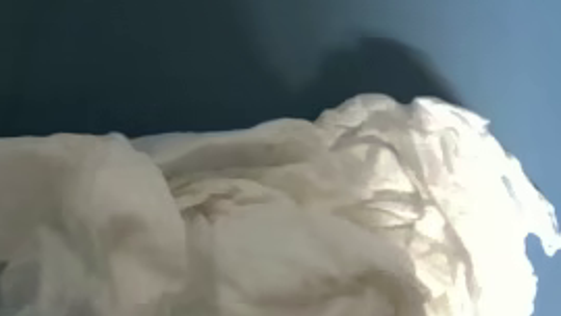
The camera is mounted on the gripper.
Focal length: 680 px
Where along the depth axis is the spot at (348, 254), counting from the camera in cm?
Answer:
Looks like 9.8 cm.
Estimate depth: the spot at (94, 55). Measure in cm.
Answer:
About 11.1 cm.
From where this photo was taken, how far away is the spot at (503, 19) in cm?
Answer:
Maybe 12.2 cm.
